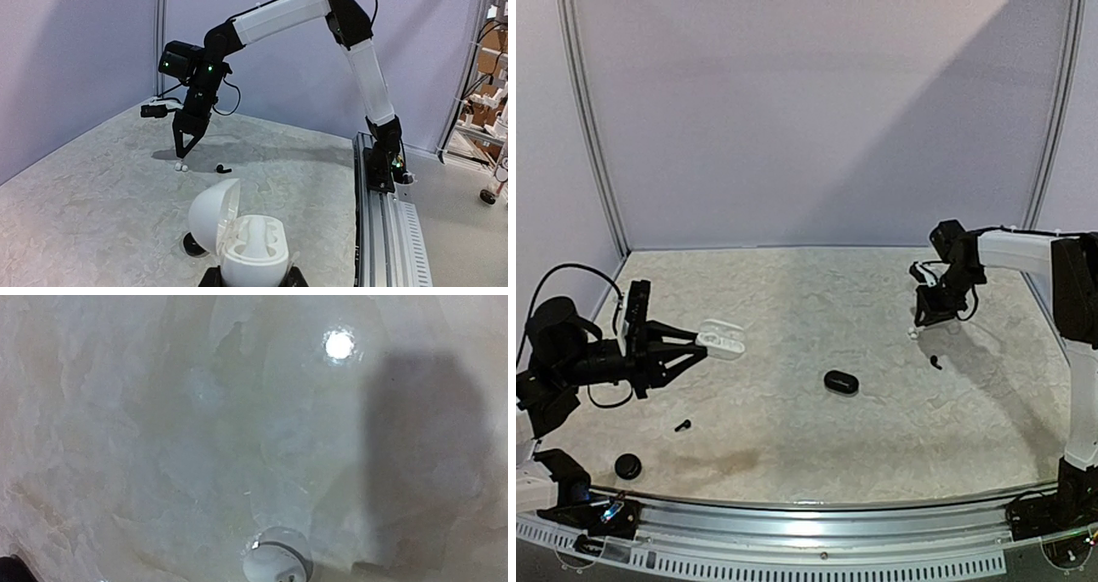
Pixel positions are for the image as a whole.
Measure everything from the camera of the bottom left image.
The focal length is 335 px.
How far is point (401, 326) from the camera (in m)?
0.10
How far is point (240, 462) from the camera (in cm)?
11.7
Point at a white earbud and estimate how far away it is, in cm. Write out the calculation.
Position in the image: (274, 568)
Opposite edges: (245, 553), (311, 578)
Apparent size = sqrt((311 - 245)^2 + (578 - 553)^2) = 71 px
Actual size ≈ 2.6 cm
Distance from the camera = focal length * actual size / apparent size = 335 * 2.6 / 71 = 12.3 cm
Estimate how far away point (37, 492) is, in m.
0.15
